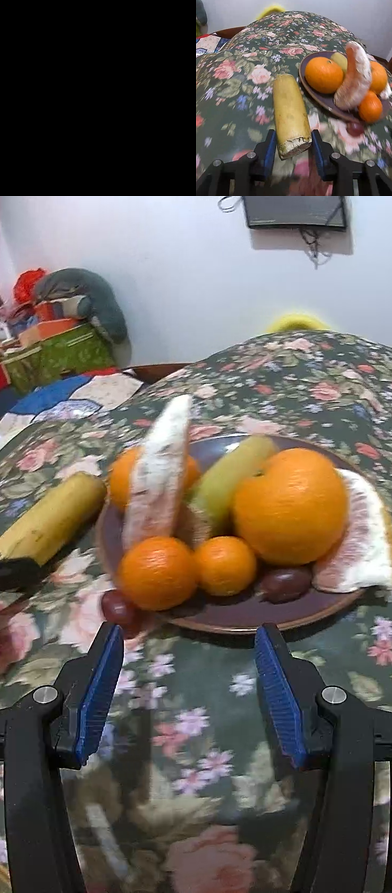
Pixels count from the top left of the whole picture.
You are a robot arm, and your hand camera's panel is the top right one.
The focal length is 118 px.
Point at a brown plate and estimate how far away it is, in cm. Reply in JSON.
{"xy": [314, 92], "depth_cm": 17.4}
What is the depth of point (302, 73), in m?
0.195
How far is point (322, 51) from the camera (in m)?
0.252
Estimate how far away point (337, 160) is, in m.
0.071
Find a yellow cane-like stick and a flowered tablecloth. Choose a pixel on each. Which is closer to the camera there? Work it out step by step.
Yellow cane-like stick: pixel (290, 112), depth ~ 11.9 cm
Flowered tablecloth: pixel (221, 87), depth ~ 15.9 cm
Compare the depths: 11.9 < 15.9
Closer: yellow cane-like stick
